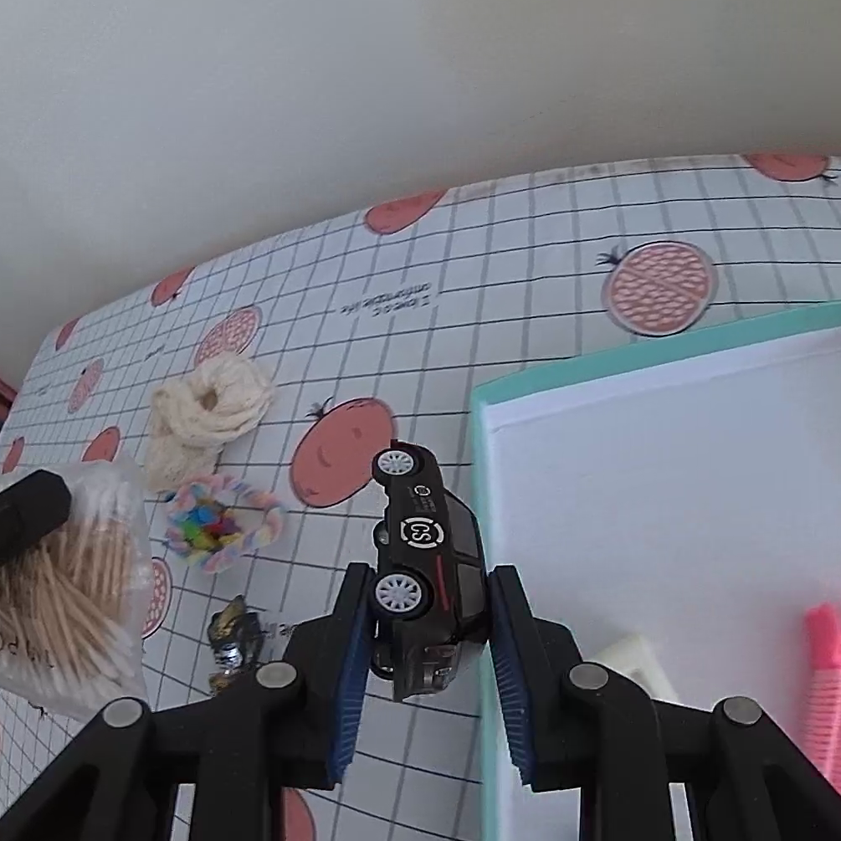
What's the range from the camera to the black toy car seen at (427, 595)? 10.6 cm
